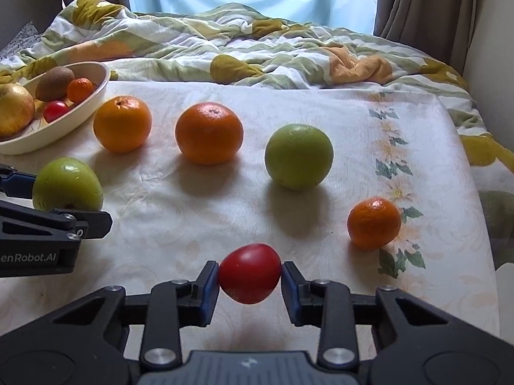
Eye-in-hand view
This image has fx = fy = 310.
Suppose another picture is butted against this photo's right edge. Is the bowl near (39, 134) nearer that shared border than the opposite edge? No
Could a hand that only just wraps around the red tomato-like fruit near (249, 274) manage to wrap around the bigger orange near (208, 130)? No
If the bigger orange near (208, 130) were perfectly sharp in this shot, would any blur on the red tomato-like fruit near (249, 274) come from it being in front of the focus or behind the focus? In front of the focus
